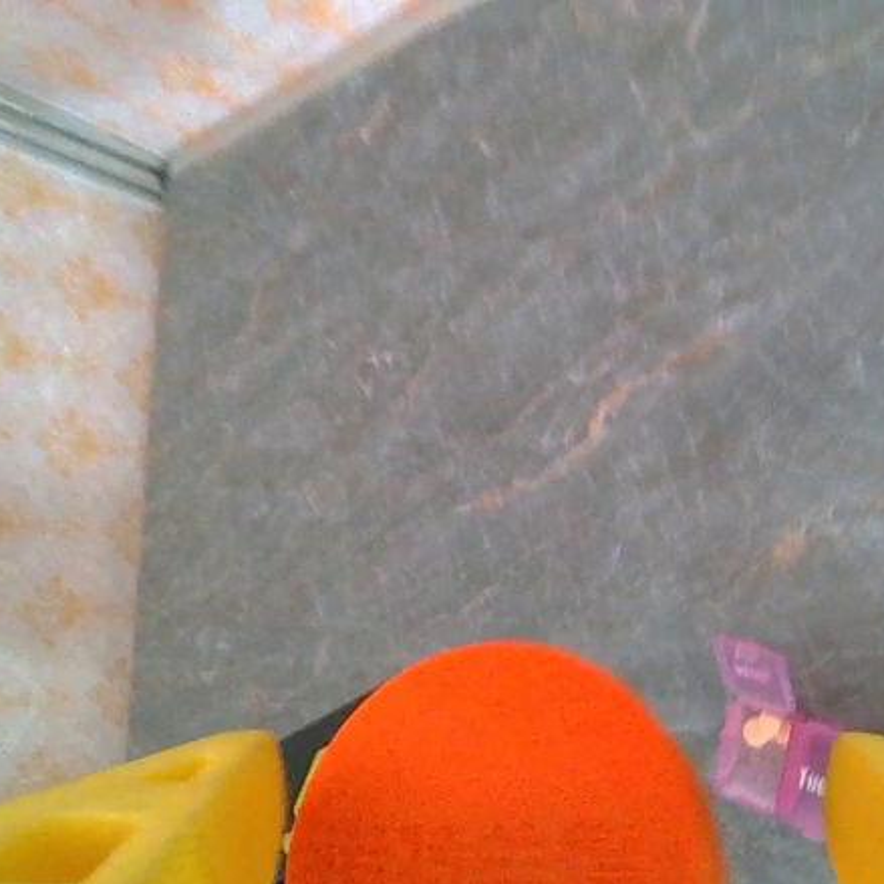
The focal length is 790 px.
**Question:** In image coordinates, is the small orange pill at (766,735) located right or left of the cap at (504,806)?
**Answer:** right

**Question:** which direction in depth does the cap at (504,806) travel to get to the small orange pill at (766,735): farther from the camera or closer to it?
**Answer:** farther

